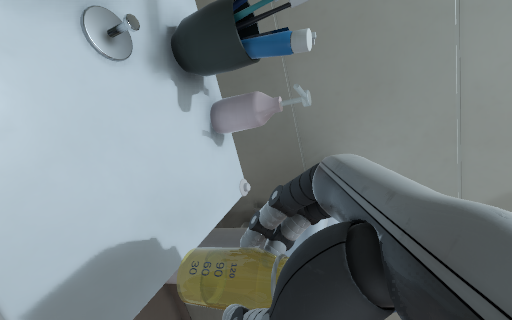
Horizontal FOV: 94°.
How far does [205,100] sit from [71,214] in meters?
0.25

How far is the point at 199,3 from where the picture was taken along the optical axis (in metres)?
0.61

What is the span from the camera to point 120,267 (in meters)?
0.24

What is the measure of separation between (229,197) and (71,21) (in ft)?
1.03

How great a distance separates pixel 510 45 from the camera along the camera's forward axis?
0.43 metres

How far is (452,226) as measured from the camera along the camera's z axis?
72mm

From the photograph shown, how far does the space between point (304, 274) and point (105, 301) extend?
0.22 metres

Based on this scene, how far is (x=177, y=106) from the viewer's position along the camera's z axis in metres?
0.34

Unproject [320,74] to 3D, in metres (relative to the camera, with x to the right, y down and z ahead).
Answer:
(0.151, -0.200, 0.564)

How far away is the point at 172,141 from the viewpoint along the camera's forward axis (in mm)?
321

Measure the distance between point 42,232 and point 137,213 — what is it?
8.4cm

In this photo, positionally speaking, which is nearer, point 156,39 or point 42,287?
point 42,287

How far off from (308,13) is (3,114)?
21.57 inches

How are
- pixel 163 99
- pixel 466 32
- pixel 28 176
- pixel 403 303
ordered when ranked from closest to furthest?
pixel 403 303, pixel 28 176, pixel 163 99, pixel 466 32

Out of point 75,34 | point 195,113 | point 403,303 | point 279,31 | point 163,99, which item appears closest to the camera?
point 403,303

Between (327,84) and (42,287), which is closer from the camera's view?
(42,287)

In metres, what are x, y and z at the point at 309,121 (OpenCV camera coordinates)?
(0.136, -0.098, 0.611)

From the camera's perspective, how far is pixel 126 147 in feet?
0.85

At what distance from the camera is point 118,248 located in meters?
0.24

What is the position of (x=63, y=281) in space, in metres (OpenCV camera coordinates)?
(-0.156, 0.099, 0.195)

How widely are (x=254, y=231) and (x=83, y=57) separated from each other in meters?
0.23

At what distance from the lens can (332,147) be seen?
0.61m

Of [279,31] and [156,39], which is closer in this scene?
[279,31]
